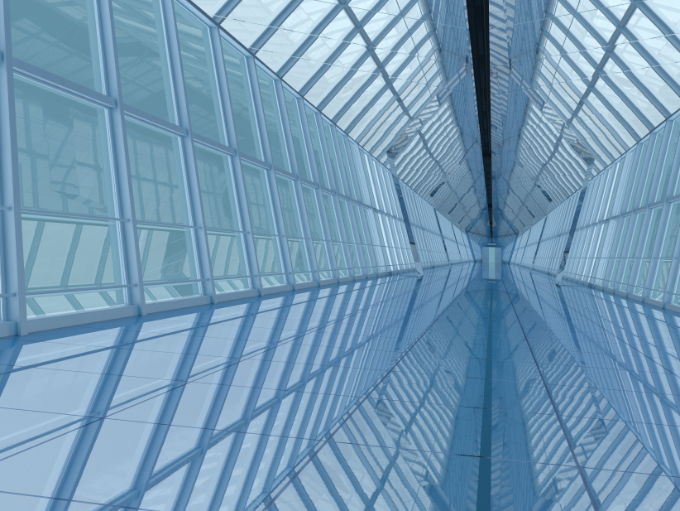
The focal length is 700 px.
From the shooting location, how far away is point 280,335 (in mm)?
6883

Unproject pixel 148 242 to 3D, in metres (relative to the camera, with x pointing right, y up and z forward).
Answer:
(-8.67, 0.70, 33.71)

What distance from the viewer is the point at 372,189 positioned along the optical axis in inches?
1031

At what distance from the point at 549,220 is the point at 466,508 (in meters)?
42.6

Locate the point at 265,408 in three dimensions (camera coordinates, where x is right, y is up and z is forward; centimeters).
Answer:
(-36, -70, 387)

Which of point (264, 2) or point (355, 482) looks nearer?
point (355, 482)

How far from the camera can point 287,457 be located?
305cm

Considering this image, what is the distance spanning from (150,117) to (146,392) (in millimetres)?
5563

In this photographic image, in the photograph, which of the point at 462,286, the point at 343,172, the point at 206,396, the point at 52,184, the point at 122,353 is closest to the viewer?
the point at 206,396

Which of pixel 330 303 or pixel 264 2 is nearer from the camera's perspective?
pixel 264 2

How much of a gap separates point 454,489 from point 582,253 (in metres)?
23.3

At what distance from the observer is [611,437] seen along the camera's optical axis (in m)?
3.61

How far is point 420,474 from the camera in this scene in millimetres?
2918

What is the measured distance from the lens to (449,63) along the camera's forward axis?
10647 millimetres

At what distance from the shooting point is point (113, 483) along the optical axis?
2.67 meters

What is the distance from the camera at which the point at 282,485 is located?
2718 millimetres

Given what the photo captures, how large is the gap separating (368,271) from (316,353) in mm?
29406

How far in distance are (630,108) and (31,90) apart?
37.1 meters

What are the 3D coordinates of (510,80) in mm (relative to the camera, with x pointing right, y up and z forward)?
(2873, 2821, 11511)

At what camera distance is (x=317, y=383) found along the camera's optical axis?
459cm

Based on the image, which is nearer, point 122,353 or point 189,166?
point 122,353

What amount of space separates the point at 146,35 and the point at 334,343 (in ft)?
120

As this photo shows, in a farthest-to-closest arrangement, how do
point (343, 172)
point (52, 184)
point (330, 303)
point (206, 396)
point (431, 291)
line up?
point (52, 184), point (343, 172), point (431, 291), point (330, 303), point (206, 396)
